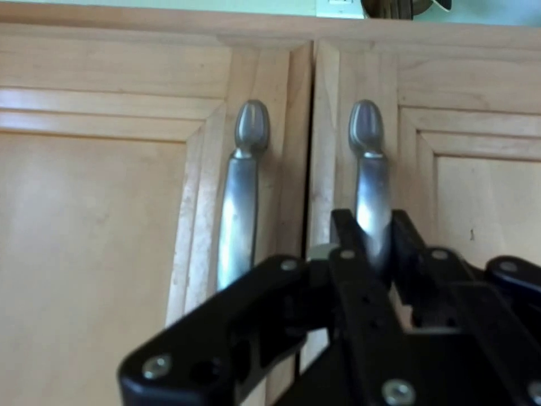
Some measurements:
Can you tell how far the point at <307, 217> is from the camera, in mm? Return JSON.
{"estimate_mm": 183}
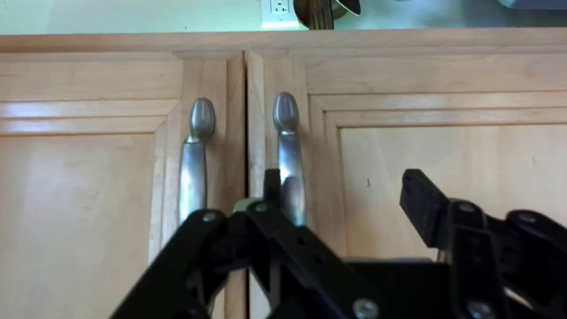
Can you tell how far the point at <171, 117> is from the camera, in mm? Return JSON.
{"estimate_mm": 205}
